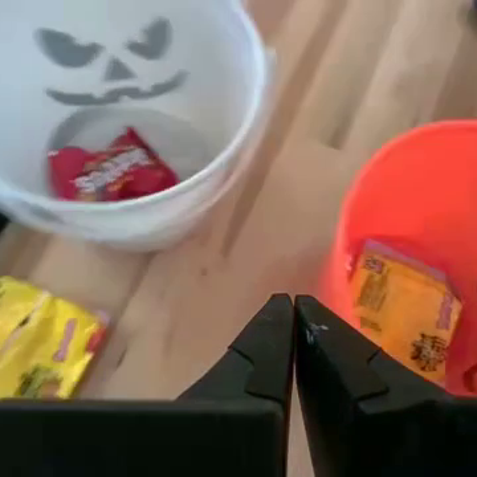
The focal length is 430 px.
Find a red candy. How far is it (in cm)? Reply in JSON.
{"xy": [113, 168], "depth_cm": 26.9}
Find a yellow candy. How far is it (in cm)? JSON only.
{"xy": [402, 304], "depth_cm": 27.6}
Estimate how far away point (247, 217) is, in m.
0.300
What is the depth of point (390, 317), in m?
0.274
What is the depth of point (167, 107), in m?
0.303
